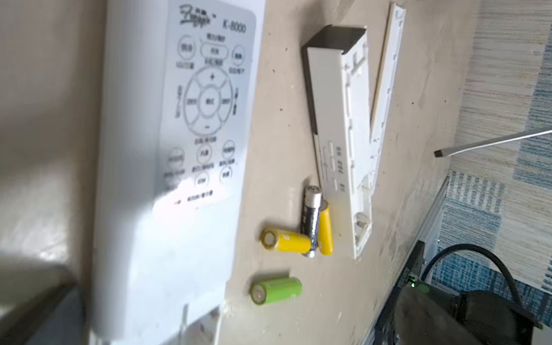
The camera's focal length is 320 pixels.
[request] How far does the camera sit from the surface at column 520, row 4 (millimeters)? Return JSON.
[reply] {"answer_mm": 569}
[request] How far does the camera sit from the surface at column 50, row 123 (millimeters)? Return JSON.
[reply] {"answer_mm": 76}
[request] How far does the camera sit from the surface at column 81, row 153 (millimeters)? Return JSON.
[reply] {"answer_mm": 85}
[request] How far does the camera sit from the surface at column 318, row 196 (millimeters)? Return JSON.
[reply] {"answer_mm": 201}
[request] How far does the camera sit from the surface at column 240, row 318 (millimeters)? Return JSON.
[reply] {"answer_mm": 183}
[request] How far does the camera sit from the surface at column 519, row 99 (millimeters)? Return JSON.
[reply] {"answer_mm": 630}
